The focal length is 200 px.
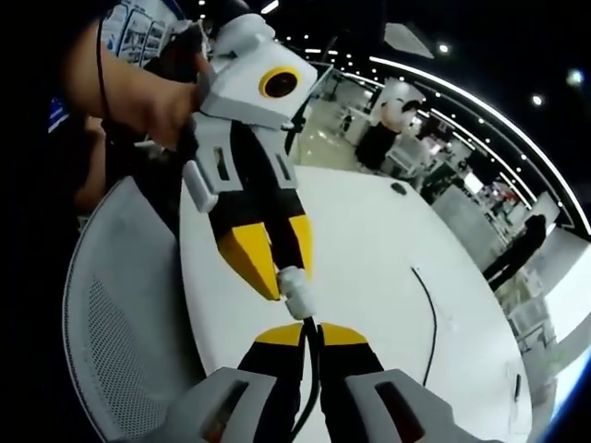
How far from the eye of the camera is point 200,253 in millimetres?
329

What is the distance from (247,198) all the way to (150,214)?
0.897ft

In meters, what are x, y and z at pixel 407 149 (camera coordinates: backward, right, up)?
(-2.510, 1.579, 1.215)

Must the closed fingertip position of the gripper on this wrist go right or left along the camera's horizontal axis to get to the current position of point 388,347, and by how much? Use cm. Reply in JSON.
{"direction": "right", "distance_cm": 16.7}

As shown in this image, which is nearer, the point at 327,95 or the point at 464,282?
the point at 464,282

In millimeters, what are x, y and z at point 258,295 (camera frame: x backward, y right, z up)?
(-317, -80, -115)

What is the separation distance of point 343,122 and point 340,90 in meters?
1.69

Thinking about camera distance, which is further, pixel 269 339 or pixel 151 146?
pixel 151 146

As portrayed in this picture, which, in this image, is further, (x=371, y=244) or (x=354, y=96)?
(x=354, y=96)

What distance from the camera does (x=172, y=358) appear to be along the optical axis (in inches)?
7.37

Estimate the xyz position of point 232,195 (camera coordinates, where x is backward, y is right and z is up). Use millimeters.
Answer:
(-104, -41, 19)

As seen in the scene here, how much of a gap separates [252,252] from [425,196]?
106.92 inches

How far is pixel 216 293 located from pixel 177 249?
126 mm

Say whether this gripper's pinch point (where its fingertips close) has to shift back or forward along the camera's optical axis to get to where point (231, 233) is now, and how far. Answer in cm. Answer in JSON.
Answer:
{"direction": "back", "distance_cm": 2.6}

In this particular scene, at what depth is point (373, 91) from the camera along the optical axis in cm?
439.7

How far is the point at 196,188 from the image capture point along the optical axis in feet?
0.32

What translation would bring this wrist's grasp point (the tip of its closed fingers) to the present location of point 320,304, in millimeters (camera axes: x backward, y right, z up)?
(-222, 27, -79)

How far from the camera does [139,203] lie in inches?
8.93

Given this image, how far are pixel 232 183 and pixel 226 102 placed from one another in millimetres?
55

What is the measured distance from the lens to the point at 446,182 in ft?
6.32

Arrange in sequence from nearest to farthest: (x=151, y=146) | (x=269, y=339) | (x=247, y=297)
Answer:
(x=269, y=339)
(x=247, y=297)
(x=151, y=146)

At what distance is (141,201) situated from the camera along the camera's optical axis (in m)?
0.23

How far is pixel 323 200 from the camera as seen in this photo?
59.2 cm

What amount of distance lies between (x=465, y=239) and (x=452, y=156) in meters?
4.43

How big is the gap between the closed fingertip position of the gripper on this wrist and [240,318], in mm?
203

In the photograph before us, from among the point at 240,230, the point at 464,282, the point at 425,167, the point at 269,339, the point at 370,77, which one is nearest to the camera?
the point at 269,339

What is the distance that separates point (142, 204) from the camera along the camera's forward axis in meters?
0.23
